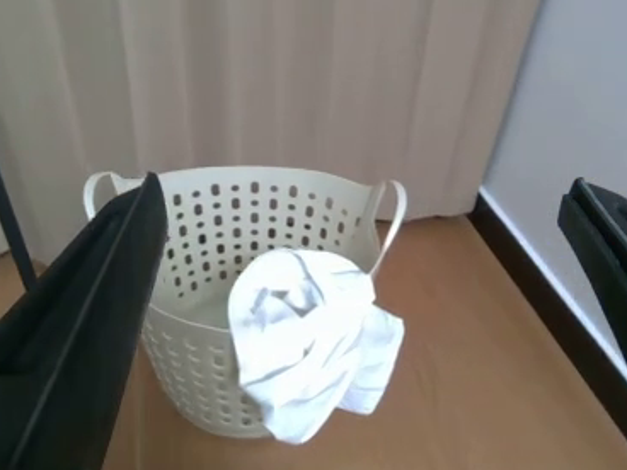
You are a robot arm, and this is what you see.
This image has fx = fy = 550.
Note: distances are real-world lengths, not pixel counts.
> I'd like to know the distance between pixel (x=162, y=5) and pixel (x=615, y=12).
80.3 cm.
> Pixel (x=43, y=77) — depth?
97.9 cm.
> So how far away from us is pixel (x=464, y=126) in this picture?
128.1 cm.
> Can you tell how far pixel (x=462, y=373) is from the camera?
107.0 cm.
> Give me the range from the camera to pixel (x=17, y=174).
103.4 cm.
